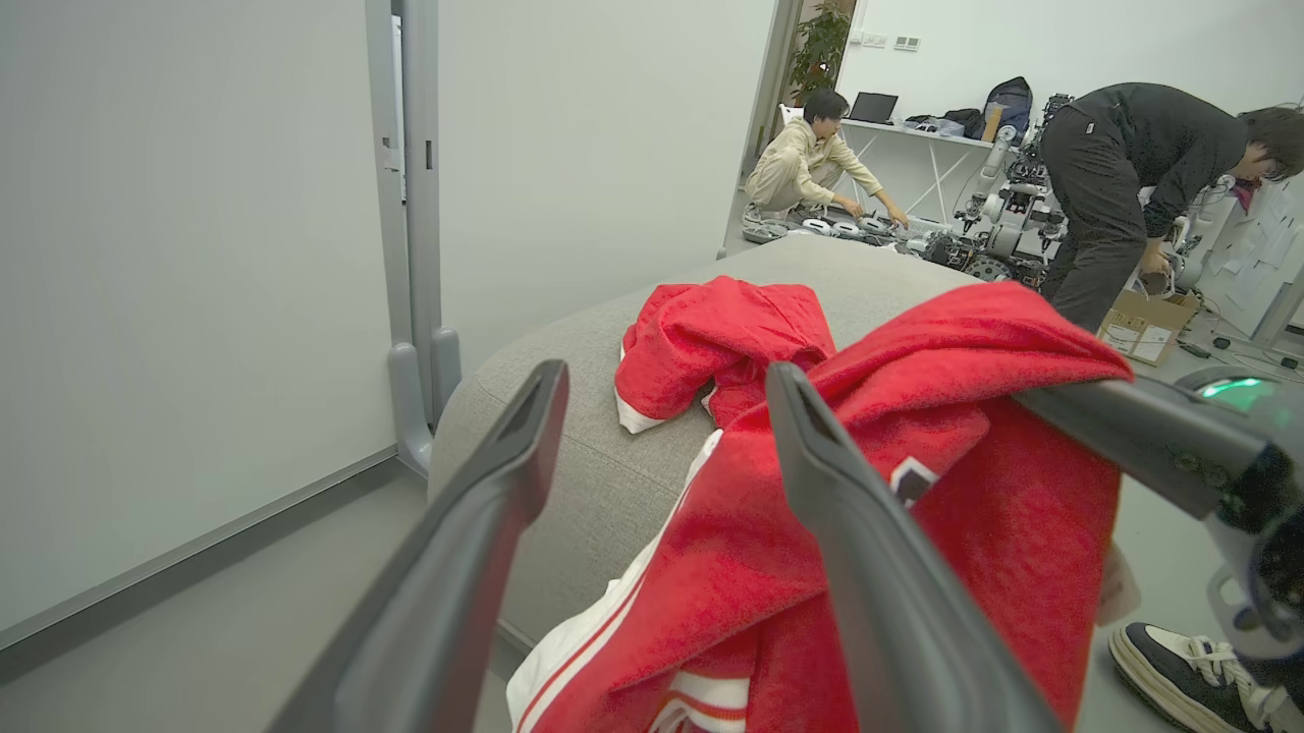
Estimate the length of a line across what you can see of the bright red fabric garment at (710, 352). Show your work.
Real size: about 17.0 cm
Edge pixels: (619, 367), (830, 334)
Size in pixels = sqrt((830 - 619)^2 + (367 - 334)^2) = 214 px
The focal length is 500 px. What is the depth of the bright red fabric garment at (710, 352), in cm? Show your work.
Depth = focal length * real size / size in pixels = 500 * 17.0 / 214 = 39.7 cm
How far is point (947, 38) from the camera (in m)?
3.370
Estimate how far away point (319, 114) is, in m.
0.502
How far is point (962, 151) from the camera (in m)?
3.472
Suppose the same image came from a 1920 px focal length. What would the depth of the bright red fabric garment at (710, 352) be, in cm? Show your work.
Depth = focal length * real size / size in pixels = 1920 * 17.0 / 214 = 152.5 cm
